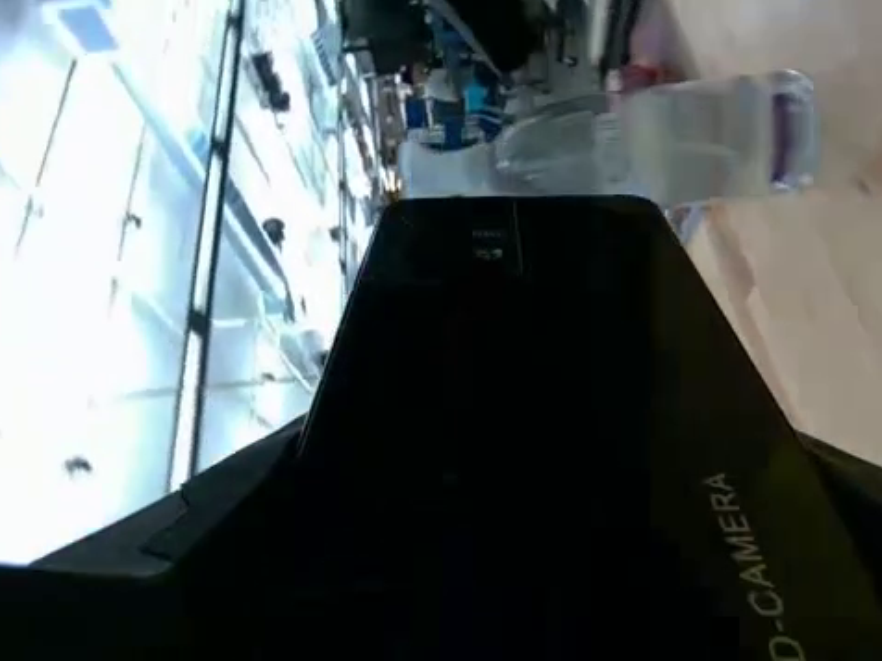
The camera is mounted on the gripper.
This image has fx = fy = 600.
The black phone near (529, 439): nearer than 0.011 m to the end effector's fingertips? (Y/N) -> N
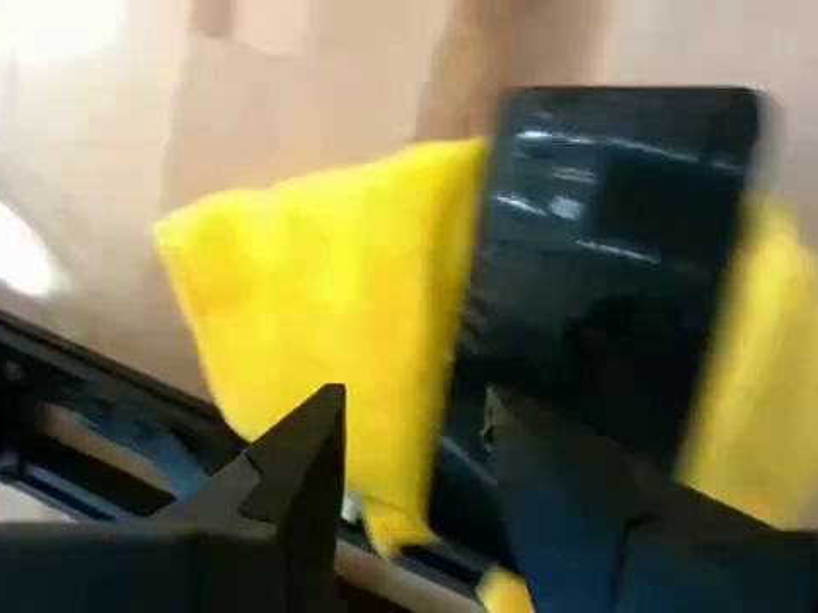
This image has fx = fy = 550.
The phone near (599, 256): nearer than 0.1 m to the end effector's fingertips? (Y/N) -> Y
